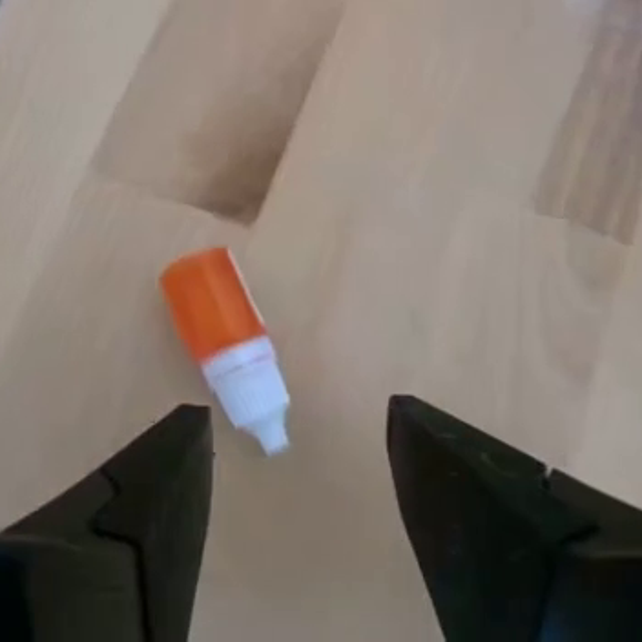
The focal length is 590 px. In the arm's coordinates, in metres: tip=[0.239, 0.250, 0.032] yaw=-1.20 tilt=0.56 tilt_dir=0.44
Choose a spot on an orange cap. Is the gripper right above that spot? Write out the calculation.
Orange cap: at (208, 296)
Spot straight below the gripper: (294, 422)
Gap right in the picture ≈ -0.020 m
Gap up in the picture ≈ 0.028 m
Picture right, in the arm's axes = (cos(yaw), sin(yaw)) = (cos(-1.20), sin(-1.20)) = (0.362, -0.932)
Picture up, in the arm's axes = (-sin(yaw), cos(yaw)) = (0.932, 0.362)
Move = gap right * picture right + gap up * picture up = -0.020 * (0.362, -0.932) + 0.028 * (0.932, 0.362) = (0.019, 0.029) m
New position = tip + move = (0.239, 0.250) + (0.019, 0.029) = (0.258, 0.279) m
Length of the move = sqrt(0.019^2 + 0.029^2) = 0.035 m
Lined up (within 0.02 m)? 0.035 >= 0.02, so no
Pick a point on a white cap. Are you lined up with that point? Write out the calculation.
White cap: at (239, 371)
Spot straight below the gripper: (294, 422)
Gap right in the picture ≈ -0.013 m
Gap up in the picture ≈ 0.011 m
Picture right, in the arm's axes = (cos(yaw), sin(yaw)) = (cos(-1.20), sin(-1.20)) = (0.362, -0.932)
Picture up, in the arm's axes = (-sin(yaw), cos(yaw)) = (0.932, 0.362)
Move = gap right * picture right + gap up * picture up = -0.013 * (0.362, -0.932) + 0.011 * (0.932, 0.362) = (0.006, 0.016) m
New position = tip + move = (0.239, 0.250) + (0.006, 0.016) = (0.245, 0.266) m
Length of the move = sqrt(0.006^2 + 0.016^2) = 0.017 m
Lined up (within 0.02 m)? 0.017 < 0.02, so yes
